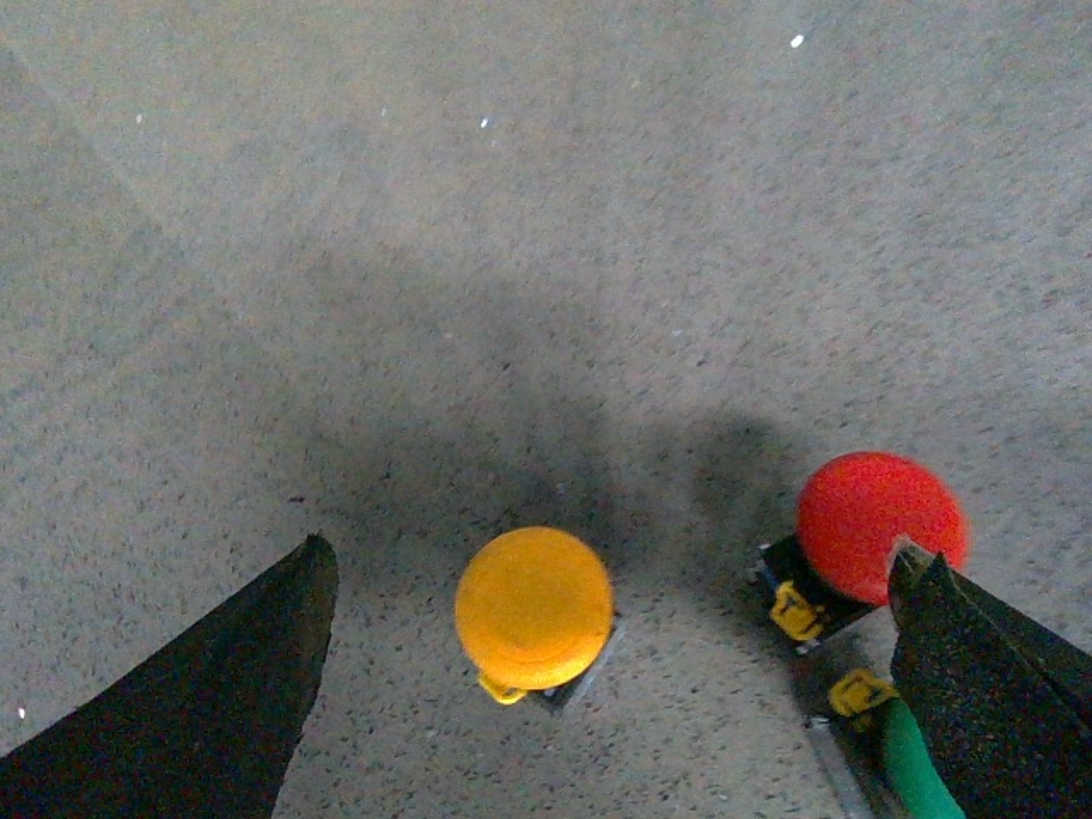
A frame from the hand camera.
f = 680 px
1. Jaw opening for the yellow button seen at (533, 608)?
a. 8.1 centimeters
b. 5.4 centimeters
c. 3.6 centimeters
c
2. Need depth of the red button seen at (879, 528) from the camera.
a. 4.2 centimeters
b. 8.3 centimeters
c. 16.5 centimeters
c
3. From the camera, how far is the yellow button seen at (533, 608)?
a. 24.7 centimeters
b. 9.3 centimeters
c. 15.2 centimeters
c
